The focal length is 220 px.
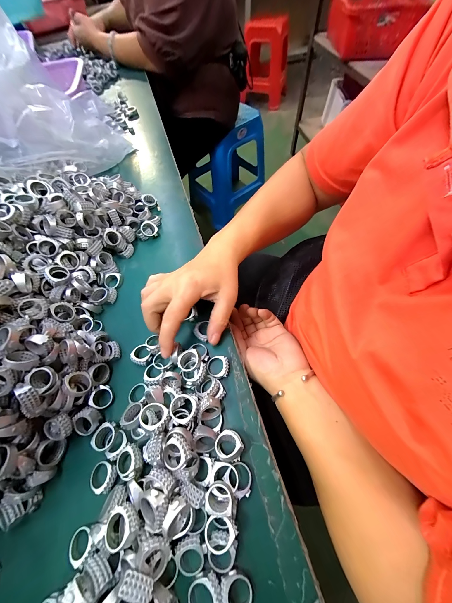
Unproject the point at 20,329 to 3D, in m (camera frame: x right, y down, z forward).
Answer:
(-0.190, 0.026, 0.202)

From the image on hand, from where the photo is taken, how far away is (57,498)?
0.200m

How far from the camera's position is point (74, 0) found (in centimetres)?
75.2

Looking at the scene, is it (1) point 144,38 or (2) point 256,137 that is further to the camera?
(2) point 256,137

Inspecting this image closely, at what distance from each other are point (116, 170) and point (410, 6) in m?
1.220

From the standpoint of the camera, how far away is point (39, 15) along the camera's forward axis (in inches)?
28.52

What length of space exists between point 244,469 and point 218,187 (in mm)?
1151

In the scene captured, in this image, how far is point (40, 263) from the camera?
0.271 metres

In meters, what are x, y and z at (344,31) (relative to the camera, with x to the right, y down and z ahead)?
(0.446, -1.012, 0.823)

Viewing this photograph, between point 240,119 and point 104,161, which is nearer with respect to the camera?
point 104,161

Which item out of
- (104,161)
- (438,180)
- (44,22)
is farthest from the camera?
(44,22)

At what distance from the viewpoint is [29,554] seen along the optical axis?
0.604 ft

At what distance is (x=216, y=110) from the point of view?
0.761m

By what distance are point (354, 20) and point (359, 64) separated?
0.407 feet

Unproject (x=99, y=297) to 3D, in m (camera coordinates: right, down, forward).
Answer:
(-0.172, -0.006, 0.297)

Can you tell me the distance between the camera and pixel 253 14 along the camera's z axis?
122.9 cm

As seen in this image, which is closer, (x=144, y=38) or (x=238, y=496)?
(x=238, y=496)

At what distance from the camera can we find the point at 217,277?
0.792ft

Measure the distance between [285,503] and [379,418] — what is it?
0.113m

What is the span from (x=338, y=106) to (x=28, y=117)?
1.383m

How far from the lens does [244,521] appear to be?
0.592ft

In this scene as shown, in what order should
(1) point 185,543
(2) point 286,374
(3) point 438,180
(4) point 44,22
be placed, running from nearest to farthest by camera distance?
1. (3) point 438,180
2. (1) point 185,543
3. (2) point 286,374
4. (4) point 44,22

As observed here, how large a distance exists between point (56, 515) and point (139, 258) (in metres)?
0.289
